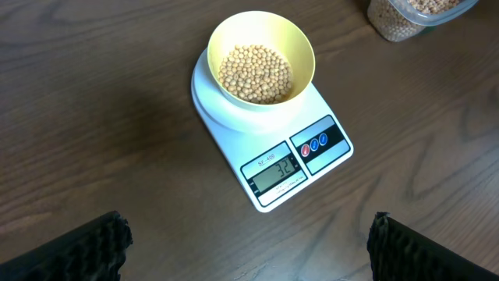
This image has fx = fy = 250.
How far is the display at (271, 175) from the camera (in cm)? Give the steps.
Physical size ≈ 5.0 cm
Endpoints: (256, 185), (290, 163)
Size in the image = √((290 - 256)² + (185 - 163)²) = 40 px
Depth = focal length × physical size / size in the image = 250 × 5.0 / 40 = 31.2 cm
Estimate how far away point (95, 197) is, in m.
0.290
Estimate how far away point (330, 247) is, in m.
0.307
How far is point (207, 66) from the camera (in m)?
0.309
